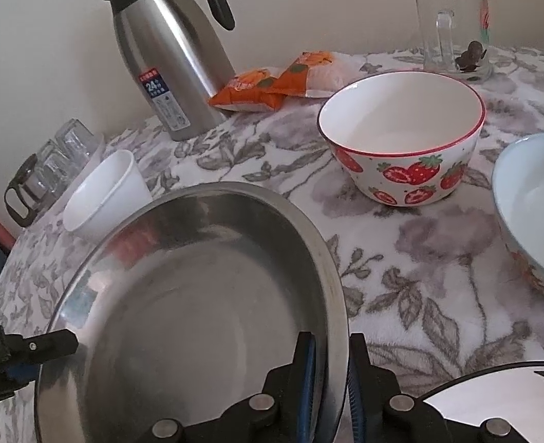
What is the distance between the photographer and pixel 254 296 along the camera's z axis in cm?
16.6

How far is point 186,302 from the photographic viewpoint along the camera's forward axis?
0.623 feet

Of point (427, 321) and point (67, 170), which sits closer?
point (427, 321)

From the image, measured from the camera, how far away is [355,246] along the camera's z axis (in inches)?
7.92

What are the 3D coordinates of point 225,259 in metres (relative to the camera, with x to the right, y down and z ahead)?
(-0.029, 0.023, 0.193)

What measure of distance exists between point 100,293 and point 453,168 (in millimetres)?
264

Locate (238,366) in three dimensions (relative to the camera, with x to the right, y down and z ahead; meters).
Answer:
(-0.019, 0.072, 0.147)

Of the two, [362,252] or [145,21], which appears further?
[145,21]

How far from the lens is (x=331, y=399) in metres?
0.09

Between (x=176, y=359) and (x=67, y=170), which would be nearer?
(x=176, y=359)

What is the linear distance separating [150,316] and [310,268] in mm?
126

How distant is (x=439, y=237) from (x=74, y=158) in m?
0.65

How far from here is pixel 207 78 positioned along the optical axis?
37.4 cm

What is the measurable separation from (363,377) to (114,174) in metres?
0.37

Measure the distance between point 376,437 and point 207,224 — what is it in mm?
171

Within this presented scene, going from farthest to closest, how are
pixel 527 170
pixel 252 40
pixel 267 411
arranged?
pixel 252 40
pixel 527 170
pixel 267 411

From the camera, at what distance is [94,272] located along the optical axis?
219mm

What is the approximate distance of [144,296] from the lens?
8.35 inches

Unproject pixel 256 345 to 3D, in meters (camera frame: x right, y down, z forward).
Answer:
(-0.009, 0.061, 0.149)

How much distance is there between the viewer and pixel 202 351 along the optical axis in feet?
0.53

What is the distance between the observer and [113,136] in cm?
63.8

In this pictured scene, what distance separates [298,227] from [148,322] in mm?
126

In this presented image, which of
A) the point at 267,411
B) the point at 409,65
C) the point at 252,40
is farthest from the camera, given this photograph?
the point at 252,40
